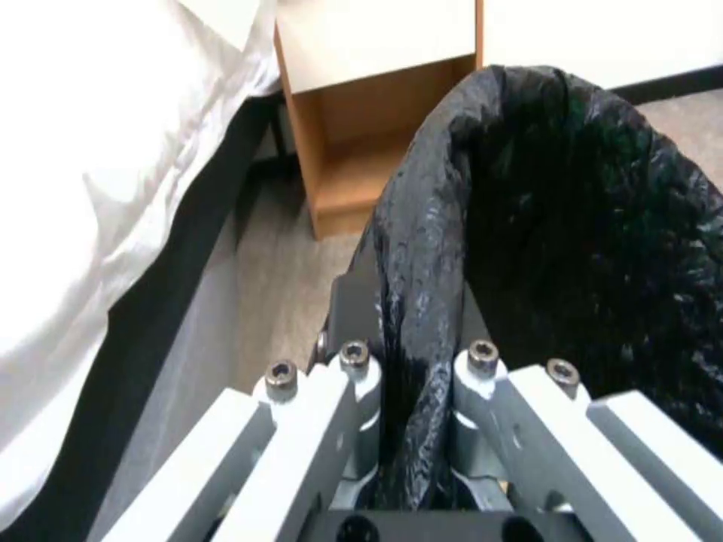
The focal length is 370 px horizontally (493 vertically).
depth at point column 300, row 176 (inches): 45.1
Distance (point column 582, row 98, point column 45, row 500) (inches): 15.5
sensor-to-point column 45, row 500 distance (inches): 10.6
